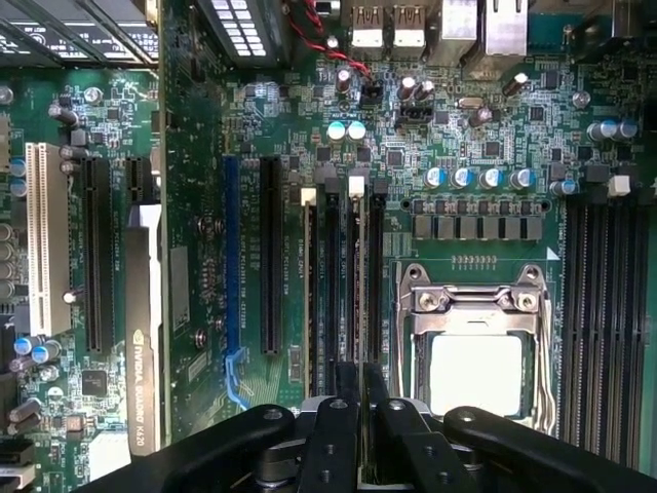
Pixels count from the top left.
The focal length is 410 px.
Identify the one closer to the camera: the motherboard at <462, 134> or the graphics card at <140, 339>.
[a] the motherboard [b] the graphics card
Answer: b
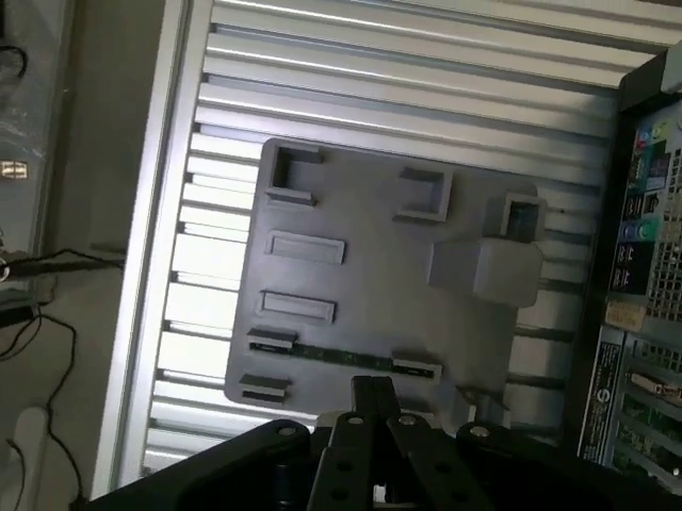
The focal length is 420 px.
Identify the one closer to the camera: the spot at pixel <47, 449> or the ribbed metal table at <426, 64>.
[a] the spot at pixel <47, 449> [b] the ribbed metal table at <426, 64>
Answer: b
